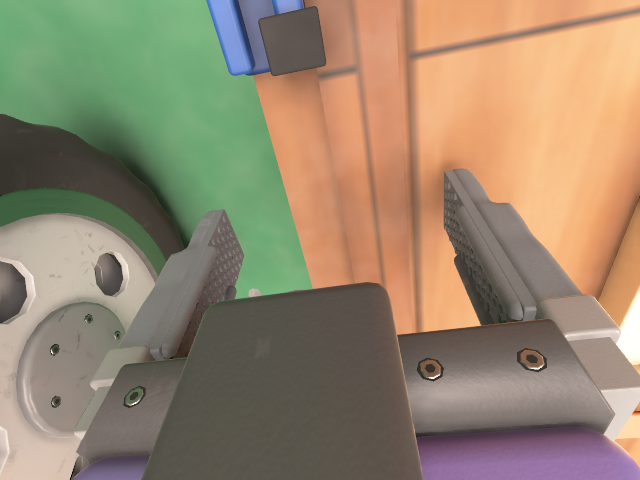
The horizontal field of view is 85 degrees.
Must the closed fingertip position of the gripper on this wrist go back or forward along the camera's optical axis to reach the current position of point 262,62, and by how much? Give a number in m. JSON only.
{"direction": "back", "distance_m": 0.030}

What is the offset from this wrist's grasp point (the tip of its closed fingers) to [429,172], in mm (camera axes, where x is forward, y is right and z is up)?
(0, 43, 20)

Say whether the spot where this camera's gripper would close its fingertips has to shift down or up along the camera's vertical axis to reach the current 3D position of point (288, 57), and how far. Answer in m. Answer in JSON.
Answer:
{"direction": "up", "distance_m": 0.046}

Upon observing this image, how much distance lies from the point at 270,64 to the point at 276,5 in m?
0.016

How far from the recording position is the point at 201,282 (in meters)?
0.120

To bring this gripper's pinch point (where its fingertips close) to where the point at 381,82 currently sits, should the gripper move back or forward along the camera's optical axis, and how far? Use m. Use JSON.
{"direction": "back", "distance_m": 0.025}

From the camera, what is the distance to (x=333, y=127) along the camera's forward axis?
0.144 metres

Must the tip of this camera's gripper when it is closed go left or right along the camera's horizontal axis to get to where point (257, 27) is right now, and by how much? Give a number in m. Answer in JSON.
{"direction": "left", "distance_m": 0.028}

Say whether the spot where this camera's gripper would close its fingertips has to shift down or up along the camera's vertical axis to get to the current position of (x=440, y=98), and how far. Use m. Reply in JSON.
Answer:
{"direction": "up", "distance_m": 0.046}

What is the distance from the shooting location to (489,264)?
98 mm

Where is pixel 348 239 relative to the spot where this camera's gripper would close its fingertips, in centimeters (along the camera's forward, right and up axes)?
(2.0, 0.8, -1.0)

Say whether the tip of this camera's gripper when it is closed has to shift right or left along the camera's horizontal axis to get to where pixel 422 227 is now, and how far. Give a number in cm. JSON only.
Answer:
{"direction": "right", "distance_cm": 4.5}

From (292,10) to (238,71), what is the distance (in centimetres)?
2.9

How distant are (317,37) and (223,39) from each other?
1.37 inches

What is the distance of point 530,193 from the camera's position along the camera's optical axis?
0.532ft

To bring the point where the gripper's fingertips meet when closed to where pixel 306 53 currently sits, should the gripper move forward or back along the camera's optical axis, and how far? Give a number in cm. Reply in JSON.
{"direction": "back", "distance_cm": 5.1}

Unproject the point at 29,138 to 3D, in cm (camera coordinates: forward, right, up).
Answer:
(21.1, -17.6, 6.1)

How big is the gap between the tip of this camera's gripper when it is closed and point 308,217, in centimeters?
2.1

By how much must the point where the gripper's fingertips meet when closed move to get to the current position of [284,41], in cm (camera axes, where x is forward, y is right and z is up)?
(-5.2, -1.7, 5.0)

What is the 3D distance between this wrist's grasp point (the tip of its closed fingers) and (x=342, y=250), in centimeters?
3.3
